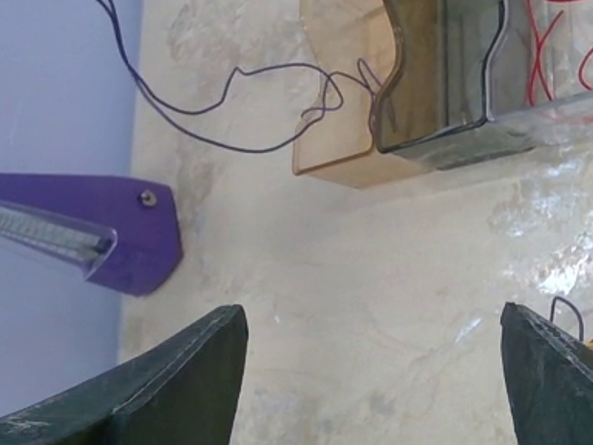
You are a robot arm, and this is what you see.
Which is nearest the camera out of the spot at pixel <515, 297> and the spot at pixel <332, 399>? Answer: The nearer one is the spot at pixel <515, 297>.
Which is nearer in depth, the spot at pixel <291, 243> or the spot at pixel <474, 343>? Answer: The spot at pixel <474, 343>.
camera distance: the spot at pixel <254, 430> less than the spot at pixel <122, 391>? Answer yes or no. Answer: no
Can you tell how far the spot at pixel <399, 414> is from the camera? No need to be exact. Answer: It's 41 cm away.
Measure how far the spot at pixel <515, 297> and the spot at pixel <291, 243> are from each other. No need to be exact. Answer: They're about 22 cm apart.
